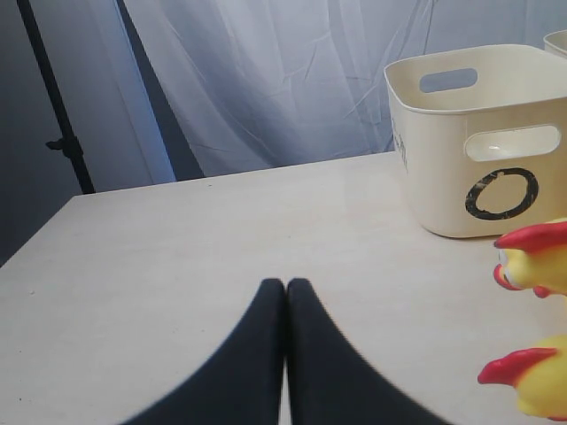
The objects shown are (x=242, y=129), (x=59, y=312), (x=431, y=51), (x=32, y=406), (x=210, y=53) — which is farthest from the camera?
(x=242, y=129)

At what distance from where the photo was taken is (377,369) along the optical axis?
1.102 feet

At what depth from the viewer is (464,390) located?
0.309 m

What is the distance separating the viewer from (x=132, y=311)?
449mm

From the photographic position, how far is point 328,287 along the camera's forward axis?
1.407ft

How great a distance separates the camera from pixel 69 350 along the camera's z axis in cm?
41.4

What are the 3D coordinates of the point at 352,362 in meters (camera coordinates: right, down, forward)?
(0.012, 0.030, 0.077)

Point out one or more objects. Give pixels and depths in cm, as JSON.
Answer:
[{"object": "bare pale tabletop", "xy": [178, 249], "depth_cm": 53.9}, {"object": "black stand pole", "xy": [56, 98], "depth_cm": 78.1}]

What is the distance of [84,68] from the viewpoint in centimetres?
97.9

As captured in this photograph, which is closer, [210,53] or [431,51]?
[431,51]

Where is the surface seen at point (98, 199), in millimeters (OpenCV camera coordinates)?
(-300, 11, 717)

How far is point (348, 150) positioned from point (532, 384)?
0.672m

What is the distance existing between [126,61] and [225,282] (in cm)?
68.6

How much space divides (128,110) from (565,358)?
0.989m

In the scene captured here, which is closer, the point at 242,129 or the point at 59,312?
the point at 59,312

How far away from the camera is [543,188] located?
41.6 centimetres

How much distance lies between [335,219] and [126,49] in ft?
2.179

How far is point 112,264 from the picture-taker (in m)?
0.534
